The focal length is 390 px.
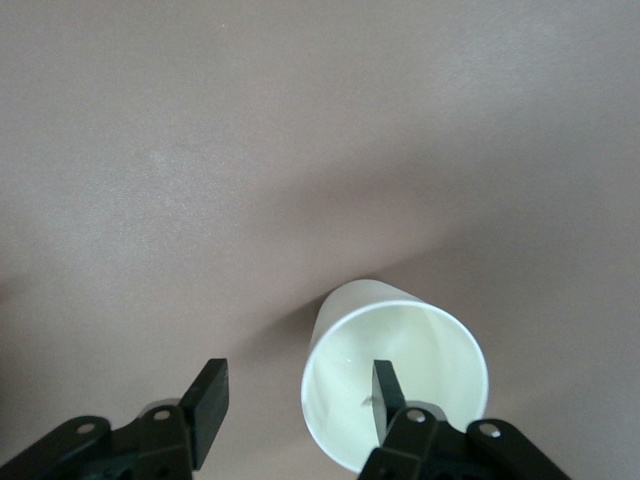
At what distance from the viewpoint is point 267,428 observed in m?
0.244

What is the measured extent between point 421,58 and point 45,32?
20.6 centimetres

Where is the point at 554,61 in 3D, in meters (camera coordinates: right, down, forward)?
(0.136, -0.107, 0.225)

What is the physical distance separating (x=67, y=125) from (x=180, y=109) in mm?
63

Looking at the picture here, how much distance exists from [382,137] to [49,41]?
0.189 metres

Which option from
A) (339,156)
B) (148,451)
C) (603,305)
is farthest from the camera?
(603,305)

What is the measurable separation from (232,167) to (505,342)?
0.201 metres

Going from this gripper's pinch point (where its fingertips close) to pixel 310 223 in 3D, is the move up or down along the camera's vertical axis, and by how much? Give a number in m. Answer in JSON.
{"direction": "up", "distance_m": 0.074}

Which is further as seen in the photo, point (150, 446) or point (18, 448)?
point (18, 448)

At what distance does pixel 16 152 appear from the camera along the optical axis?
0.700 ft

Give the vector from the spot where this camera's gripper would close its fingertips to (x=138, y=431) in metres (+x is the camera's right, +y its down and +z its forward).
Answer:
(-0.045, -0.006, -0.048)

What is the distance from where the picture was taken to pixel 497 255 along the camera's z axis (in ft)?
0.782

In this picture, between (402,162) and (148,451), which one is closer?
(148,451)

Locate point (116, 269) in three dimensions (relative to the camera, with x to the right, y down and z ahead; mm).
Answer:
(-121, 15, 225)

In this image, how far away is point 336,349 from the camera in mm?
238

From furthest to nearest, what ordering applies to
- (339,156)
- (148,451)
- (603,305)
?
(603,305) > (339,156) > (148,451)

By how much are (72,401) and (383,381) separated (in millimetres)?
204

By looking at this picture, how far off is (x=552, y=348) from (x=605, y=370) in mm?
41

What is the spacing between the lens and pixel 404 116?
0.734 feet

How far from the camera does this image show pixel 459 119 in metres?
0.226

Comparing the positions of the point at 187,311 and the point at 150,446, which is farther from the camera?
the point at 187,311

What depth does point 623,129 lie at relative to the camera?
0.233 meters

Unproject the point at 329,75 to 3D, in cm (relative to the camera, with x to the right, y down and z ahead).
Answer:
(0.4, -9.5, 21.8)

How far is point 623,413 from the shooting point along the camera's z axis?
258 mm

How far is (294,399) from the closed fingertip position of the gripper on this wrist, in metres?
0.086

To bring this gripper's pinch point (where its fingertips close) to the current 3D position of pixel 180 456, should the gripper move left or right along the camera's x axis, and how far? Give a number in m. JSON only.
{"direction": "left", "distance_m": 0.023}

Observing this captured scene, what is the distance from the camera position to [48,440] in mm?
103
